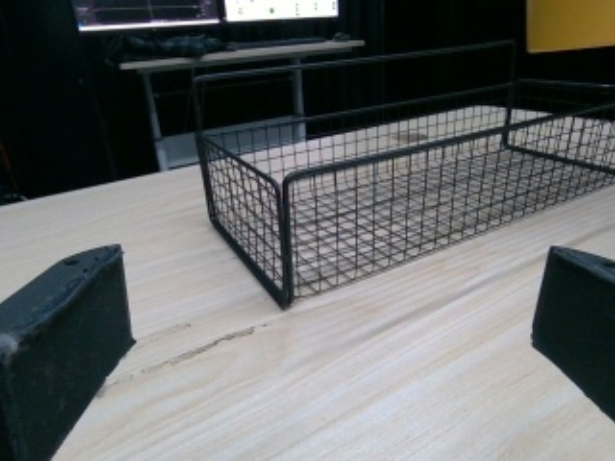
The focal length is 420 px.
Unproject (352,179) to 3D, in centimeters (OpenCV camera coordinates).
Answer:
(4.7, -5.3, 43.7)

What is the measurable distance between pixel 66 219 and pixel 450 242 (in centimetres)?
33.7

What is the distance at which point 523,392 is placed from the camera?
0.574ft

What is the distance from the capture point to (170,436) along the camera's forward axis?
0.163 metres

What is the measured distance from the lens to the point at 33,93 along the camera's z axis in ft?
4.896

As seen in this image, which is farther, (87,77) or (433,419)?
(87,77)

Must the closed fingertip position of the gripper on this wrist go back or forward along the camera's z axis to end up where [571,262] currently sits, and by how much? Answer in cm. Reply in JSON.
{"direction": "back", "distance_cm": 4.3}

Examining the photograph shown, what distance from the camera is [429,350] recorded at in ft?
0.660

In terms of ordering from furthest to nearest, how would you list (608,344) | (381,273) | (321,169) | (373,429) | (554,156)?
(554,156)
(381,273)
(321,169)
(373,429)
(608,344)

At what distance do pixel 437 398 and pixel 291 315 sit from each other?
88 millimetres

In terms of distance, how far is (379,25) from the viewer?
199.1 centimetres

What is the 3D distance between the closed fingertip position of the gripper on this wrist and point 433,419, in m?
0.096

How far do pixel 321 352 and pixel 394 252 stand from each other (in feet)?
0.360

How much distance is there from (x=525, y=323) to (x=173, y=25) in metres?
1.985

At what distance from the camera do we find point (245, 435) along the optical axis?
0.535ft

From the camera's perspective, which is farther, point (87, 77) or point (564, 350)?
point (87, 77)

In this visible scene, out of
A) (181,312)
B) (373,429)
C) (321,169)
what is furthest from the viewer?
(181,312)

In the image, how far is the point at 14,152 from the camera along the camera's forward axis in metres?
1.542

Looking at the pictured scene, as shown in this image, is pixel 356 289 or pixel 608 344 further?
pixel 356 289

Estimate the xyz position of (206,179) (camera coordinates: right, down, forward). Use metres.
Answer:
(-0.082, -0.041, 0.334)

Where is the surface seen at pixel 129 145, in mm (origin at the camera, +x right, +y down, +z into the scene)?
(-776, -372, 1780)

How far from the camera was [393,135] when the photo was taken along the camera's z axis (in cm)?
58.9

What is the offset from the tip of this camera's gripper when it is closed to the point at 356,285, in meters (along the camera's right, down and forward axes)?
(0.023, 0.027, 0.144)

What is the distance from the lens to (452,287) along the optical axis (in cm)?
24.8

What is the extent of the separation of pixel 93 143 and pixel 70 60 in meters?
0.308

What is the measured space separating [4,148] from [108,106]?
1.363 ft

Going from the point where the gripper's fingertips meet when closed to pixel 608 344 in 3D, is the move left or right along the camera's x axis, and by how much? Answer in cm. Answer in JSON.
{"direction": "right", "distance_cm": 3.9}
